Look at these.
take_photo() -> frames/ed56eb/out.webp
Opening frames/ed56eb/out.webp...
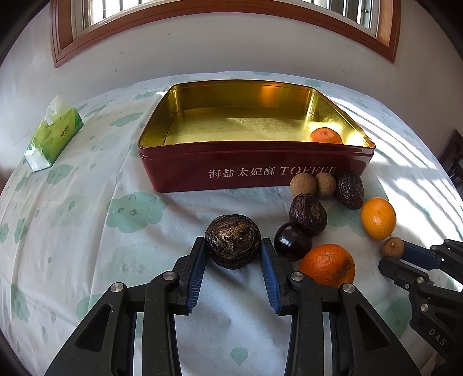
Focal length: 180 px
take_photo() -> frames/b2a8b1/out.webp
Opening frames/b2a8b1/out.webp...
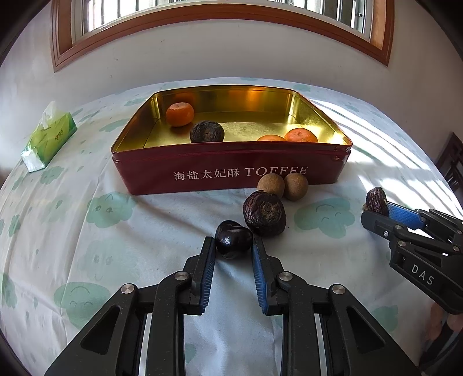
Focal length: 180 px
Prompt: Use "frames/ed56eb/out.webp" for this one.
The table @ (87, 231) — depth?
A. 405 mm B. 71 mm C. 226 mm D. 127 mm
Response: D. 127 mm

